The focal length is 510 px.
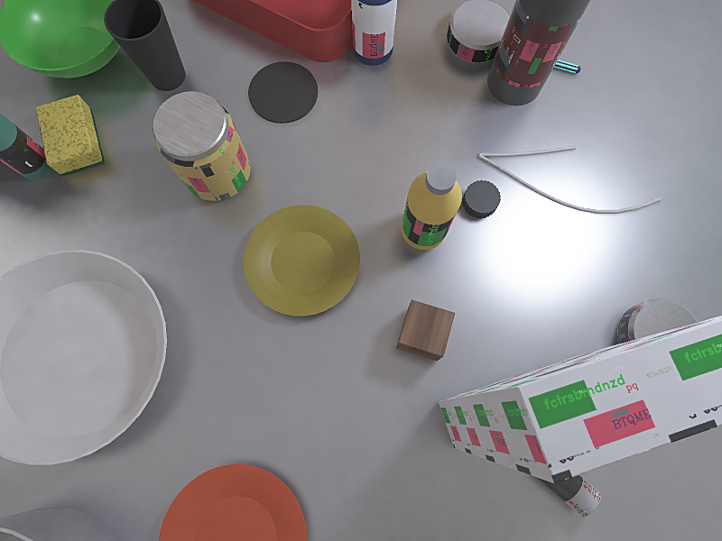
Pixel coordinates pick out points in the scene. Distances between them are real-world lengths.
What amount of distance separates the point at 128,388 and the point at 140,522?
0.486 feet

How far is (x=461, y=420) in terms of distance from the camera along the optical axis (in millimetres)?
491

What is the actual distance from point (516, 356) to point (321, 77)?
18.15 inches

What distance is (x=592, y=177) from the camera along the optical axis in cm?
67.8

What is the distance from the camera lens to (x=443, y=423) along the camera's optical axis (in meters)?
0.592

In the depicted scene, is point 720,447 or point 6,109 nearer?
point 720,447

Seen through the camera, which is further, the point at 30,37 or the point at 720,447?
the point at 30,37

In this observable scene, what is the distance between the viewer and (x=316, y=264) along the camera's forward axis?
2.104 ft

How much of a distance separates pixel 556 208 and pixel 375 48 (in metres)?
0.324

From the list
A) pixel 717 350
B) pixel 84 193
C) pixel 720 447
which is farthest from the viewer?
pixel 84 193

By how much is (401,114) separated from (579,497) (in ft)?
1.693

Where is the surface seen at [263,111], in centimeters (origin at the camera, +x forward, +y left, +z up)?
(70.2, 13.4, 21.9)

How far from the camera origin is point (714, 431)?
1.935ft

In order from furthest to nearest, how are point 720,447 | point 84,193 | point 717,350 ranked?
point 84,193 > point 720,447 > point 717,350

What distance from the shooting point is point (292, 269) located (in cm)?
64.0

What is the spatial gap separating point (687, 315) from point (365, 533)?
1.456 ft

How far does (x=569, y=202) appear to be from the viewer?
66.8 centimetres

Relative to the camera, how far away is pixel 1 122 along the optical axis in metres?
0.595

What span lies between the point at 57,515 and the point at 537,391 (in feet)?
1.696

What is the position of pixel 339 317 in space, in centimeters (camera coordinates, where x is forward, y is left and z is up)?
(62.7, 2.6, -5.8)

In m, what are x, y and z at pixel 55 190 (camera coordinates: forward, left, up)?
(0.674, 0.404, 0.106)

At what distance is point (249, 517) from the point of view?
562 millimetres
